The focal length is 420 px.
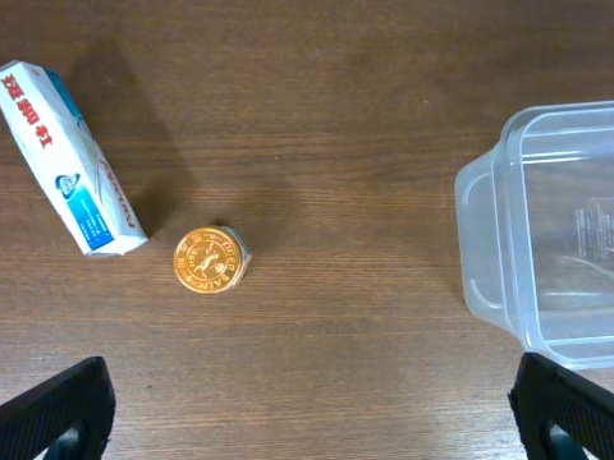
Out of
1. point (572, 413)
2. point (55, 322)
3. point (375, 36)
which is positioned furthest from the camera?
point (375, 36)

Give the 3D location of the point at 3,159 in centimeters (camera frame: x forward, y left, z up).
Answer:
(29.4, 21.3, 5.0)

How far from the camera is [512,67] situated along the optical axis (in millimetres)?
310

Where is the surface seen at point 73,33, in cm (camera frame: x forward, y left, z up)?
(30.2, 16.8, 14.2)

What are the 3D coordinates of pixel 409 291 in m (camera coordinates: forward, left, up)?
(0.296, -0.074, -0.045)

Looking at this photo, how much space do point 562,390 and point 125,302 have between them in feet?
0.906

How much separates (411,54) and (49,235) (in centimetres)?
29.1

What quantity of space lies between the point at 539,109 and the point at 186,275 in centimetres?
20.7

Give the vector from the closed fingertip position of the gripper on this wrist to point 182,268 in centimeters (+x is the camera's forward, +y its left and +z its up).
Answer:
(14.5, 7.3, 1.2)

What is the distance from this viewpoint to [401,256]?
298 mm

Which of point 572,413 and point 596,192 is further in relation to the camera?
point 596,192

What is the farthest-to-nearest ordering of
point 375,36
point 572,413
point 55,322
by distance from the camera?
point 375,36 > point 55,322 > point 572,413

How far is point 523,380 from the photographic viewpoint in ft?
0.298

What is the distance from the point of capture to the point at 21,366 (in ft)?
0.936

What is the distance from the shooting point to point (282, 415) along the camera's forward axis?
0.289 metres

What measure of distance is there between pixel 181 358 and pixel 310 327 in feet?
0.301

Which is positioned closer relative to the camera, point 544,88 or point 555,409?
point 555,409

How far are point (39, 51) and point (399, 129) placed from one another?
0.872 feet

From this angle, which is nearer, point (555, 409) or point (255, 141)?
point (555, 409)

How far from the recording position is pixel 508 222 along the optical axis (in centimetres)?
20.4

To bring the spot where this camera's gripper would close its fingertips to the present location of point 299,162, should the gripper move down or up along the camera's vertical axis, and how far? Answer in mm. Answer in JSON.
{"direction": "up", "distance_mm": 82}

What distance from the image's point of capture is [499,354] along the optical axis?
0.296m

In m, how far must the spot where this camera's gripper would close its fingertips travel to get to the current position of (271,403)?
0.214

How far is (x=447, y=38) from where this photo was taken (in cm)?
31.0

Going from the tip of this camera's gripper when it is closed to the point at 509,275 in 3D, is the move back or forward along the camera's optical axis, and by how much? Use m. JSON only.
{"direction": "forward", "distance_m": 0.113}

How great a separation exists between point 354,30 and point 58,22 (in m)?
0.216

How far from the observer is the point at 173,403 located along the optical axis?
11.29 inches
